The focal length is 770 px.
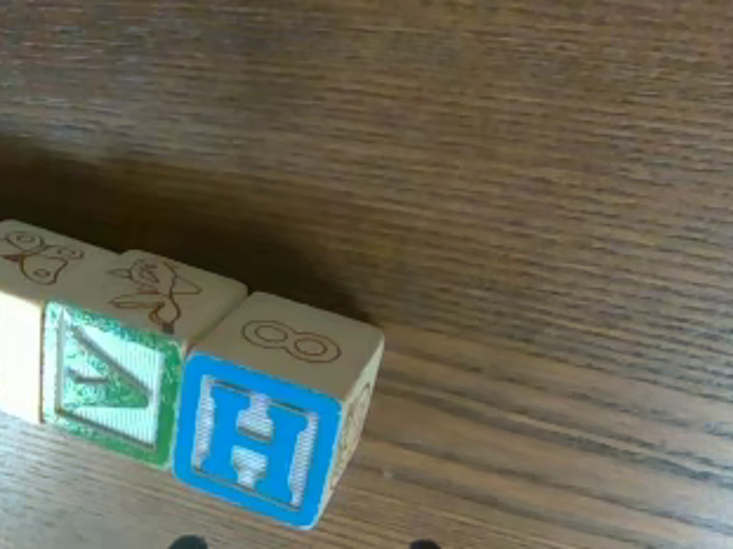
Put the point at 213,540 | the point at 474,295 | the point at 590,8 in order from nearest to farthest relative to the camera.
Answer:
the point at 590,8
the point at 474,295
the point at 213,540

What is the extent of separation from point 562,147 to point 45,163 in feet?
0.362

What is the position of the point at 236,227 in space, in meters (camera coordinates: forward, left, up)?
(0.160, 0.028, 0.010)

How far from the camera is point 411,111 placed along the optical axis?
0.143 m

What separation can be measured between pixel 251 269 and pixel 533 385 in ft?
0.205

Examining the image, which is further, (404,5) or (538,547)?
(538,547)

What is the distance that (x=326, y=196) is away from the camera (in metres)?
0.153

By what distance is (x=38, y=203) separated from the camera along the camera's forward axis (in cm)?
17.2

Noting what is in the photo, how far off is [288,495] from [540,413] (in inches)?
2.10

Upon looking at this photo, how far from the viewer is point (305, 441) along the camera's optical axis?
0.134m

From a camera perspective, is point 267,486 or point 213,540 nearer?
point 267,486

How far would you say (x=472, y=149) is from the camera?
0.142 m

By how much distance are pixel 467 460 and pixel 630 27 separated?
0.294ft

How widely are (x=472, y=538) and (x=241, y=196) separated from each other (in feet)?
0.296

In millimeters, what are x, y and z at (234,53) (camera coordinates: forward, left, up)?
(148, 26, 43)

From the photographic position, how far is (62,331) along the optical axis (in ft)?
0.463

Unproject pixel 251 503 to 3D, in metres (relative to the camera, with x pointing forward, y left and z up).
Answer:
(0.142, 0.022, -0.043)

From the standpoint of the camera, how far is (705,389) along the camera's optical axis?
0.146 meters

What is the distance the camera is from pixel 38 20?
0.156m

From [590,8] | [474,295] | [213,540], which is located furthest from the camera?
[213,540]

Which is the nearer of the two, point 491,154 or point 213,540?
point 491,154

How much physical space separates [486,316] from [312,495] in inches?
1.90

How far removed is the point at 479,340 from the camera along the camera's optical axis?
0.505ft
